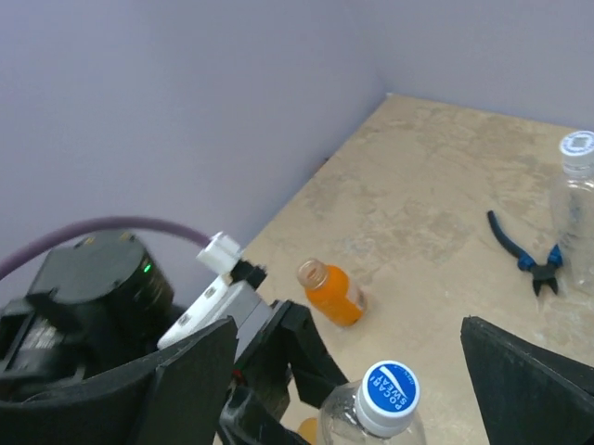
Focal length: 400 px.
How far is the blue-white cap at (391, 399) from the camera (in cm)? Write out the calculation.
Physical size ≈ 2.8 cm
Endpoints: (359, 391), (415, 406)
Apparent size = √((415 − 359)² + (406 − 391)²) = 58 px
Distance = focal length × physical size / apparent size = 400 × 2.8 / 58 = 19.3 cm
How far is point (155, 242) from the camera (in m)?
0.736
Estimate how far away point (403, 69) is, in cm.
81.9
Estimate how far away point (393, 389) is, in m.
0.198
